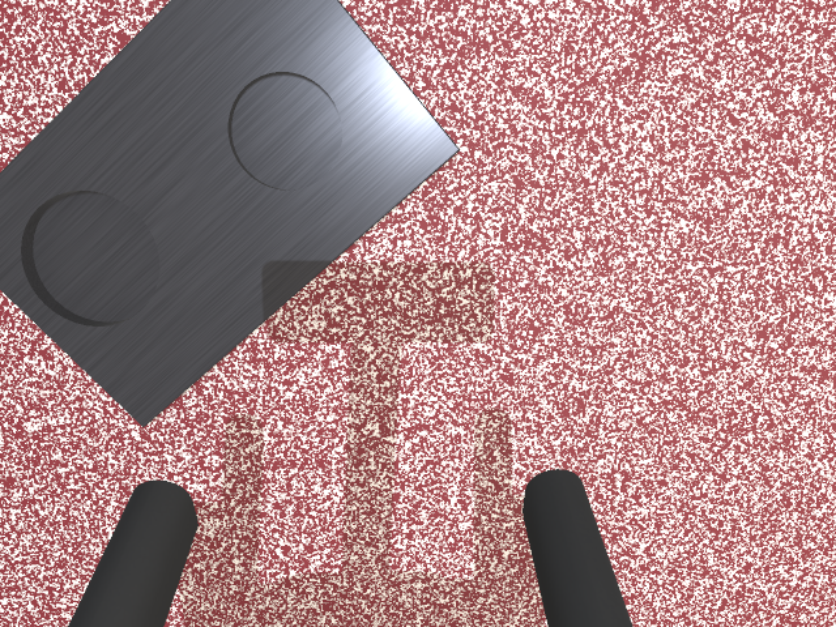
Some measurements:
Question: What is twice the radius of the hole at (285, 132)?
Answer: about 4 cm

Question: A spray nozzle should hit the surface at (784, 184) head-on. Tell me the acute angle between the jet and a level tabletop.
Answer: about 90 degrees

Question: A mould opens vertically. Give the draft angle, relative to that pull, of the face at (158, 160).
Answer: about 90 degrees

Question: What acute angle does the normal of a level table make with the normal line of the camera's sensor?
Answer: about 13 degrees

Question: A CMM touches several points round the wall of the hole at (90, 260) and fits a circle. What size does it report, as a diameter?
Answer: about 5 cm

